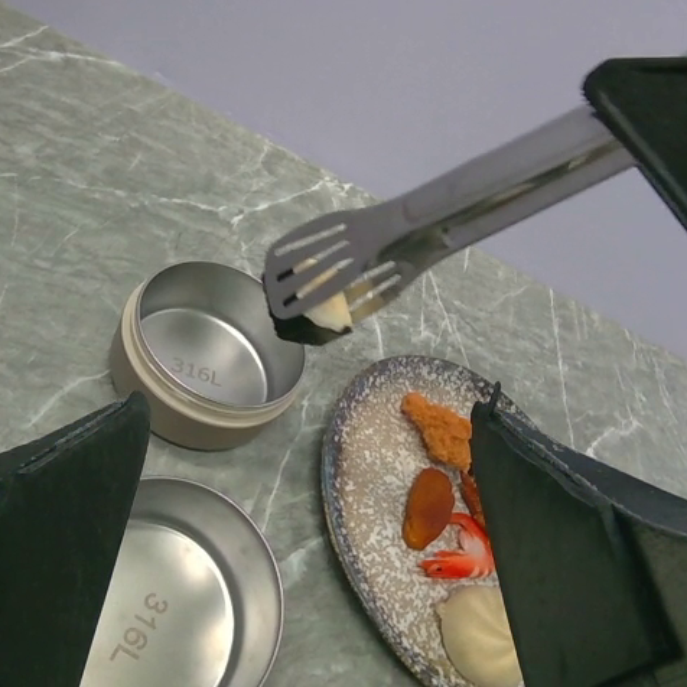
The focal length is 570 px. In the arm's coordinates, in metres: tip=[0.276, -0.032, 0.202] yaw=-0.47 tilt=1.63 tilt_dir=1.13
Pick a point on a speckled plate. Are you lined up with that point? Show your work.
Speckled plate: at (375, 456)
Where the gripper would land, going straight down: (108, 614)
Offset right in the picture ≈ 0.153 m
Offset up in the picture ≈ 0.133 m
Picture right, in the arm's axes = (cos(yaw), sin(yaw)) = (cos(-0.47), sin(-0.47)) = (0.892, -0.453)
Picture up, in the arm's axes = (-sin(yaw), cos(yaw)) = (0.453, 0.892)
Move = offset right * picture right + offset up * picture up = 0.153 * (0.892, -0.453) + 0.133 * (0.453, 0.892) = (0.197, 0.049) m
Goal = tip + move = (0.276, -0.032) + (0.197, 0.049) = (0.473, 0.017) m
Distance to move = sqrt(0.197^2 + 0.049^2) = 0.203 m
Lined up (within 0.02 m)? 0.203 >= 0.02, so no
